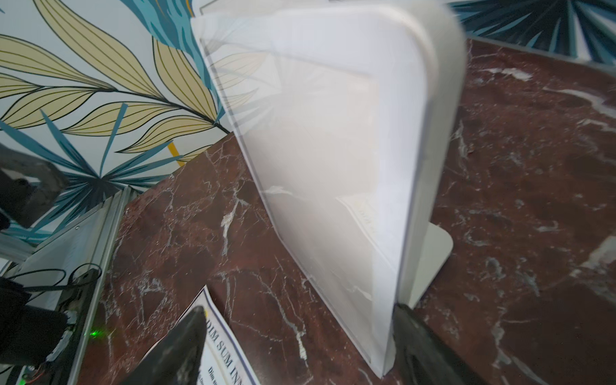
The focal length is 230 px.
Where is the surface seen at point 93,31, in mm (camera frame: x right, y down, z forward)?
(-367, -257, 367)

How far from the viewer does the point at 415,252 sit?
8.6 centimetres

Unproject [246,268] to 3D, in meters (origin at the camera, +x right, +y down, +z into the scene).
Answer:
(-0.078, 0.089, 0.287)

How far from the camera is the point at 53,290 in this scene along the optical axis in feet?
1.316

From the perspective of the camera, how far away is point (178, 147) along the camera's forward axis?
541 mm

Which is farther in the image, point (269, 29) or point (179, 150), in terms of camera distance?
point (179, 150)

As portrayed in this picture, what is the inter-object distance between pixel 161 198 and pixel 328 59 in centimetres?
50.1

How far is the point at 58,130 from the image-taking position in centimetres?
43.1

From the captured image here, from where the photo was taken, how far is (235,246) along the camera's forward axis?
1.027 feet

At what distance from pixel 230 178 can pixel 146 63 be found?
27.0 centimetres

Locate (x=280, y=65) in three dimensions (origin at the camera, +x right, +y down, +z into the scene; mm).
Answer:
(-12, -49, 94)

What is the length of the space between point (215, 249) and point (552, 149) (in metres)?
0.396

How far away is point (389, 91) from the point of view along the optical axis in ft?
0.189

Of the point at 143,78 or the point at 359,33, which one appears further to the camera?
the point at 143,78

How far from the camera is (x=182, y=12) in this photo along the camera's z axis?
1.303ft

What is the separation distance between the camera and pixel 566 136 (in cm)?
23.0

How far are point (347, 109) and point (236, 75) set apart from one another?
0.357ft

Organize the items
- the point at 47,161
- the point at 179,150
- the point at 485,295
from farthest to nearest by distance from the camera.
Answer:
1. the point at 179,150
2. the point at 485,295
3. the point at 47,161

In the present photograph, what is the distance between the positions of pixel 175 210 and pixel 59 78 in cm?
30.1

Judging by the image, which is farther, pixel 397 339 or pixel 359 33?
pixel 397 339

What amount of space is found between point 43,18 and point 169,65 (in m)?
0.176

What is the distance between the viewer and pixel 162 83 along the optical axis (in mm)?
450

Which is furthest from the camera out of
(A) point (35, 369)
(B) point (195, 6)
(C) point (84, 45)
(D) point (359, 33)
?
(C) point (84, 45)
